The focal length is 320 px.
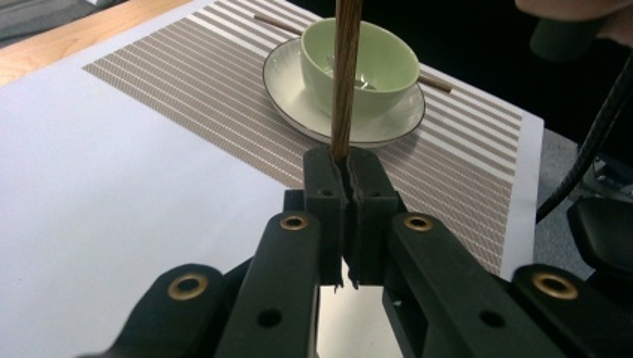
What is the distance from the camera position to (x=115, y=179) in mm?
263

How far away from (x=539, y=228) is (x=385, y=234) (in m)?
1.399

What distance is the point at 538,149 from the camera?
39.7 cm

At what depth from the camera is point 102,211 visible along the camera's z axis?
245 millimetres

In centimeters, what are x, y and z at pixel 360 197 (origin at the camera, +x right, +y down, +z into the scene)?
(1.2, 0.5, 8.4)

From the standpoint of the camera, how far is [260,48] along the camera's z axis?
1.353 ft

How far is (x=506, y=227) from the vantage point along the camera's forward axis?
314 mm

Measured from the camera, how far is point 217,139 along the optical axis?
12.14 inches

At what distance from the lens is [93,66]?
0.336m

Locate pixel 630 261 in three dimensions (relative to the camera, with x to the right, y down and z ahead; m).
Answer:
(0.296, 0.078, 0.300)

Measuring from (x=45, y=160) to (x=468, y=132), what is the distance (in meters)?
0.429

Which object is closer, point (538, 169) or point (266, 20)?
point (538, 169)

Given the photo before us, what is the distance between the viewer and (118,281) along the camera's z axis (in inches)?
8.59

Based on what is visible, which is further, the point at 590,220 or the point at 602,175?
the point at 602,175

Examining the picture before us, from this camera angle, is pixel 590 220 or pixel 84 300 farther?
pixel 590 220

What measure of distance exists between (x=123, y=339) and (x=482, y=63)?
123.3 cm

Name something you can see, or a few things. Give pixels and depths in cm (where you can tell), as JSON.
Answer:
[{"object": "green cup", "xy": [359, 63]}, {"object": "stick", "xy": [345, 82]}, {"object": "saucer", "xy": [294, 96], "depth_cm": 35.4}]

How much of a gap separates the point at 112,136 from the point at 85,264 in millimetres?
120
